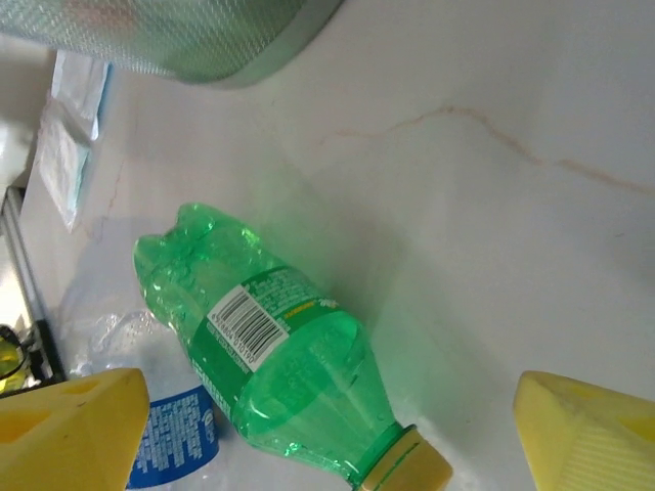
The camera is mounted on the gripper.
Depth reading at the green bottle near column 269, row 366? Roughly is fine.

about 131 millimetres

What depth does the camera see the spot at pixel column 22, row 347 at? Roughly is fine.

about 450 millimetres

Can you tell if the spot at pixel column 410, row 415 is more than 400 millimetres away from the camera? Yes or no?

no

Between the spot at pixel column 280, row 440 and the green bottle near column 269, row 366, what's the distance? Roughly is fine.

about 26 millimetres

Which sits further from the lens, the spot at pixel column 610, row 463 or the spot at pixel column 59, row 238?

the spot at pixel column 59, row 238

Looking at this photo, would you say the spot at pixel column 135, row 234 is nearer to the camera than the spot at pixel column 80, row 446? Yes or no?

no

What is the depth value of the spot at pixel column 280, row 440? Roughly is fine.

about 134 millimetres

